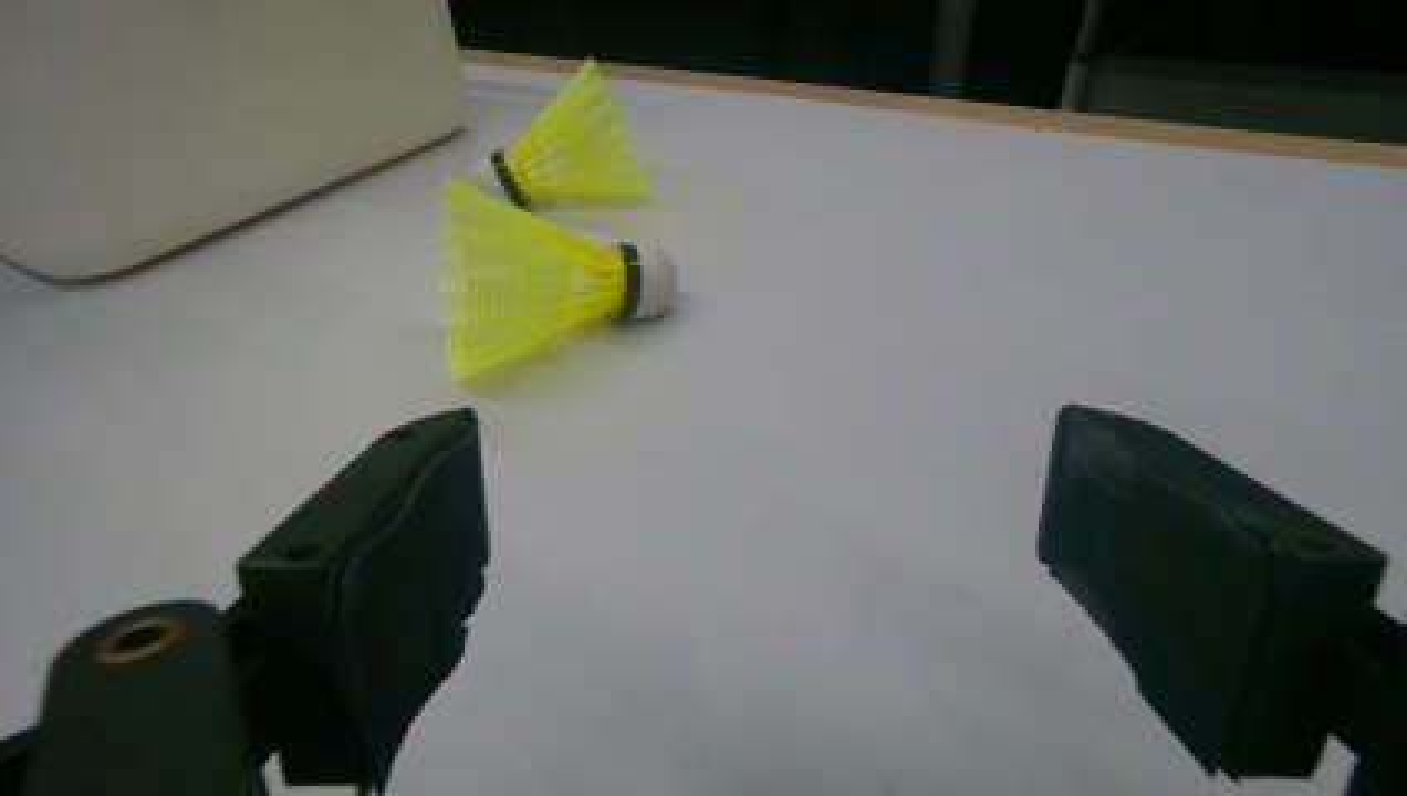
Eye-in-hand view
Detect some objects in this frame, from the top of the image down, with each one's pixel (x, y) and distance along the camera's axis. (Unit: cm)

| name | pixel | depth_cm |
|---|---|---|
| white box | [134, 131] | 29.5 |
| yellow shuttlecock | [579, 147] | 33.1 |
| yellow shuttlecock | [516, 283] | 22.8 |

